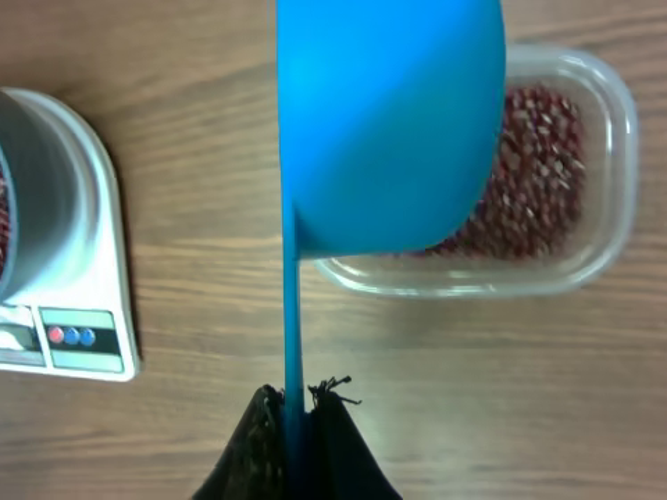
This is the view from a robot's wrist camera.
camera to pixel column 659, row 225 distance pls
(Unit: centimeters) 27 cm
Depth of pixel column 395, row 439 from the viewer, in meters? 0.33 m
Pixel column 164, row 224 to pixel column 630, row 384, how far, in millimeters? 332 mm
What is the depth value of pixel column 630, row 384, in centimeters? 29 cm
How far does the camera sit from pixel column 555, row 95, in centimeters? 26 cm
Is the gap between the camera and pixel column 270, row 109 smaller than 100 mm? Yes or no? no
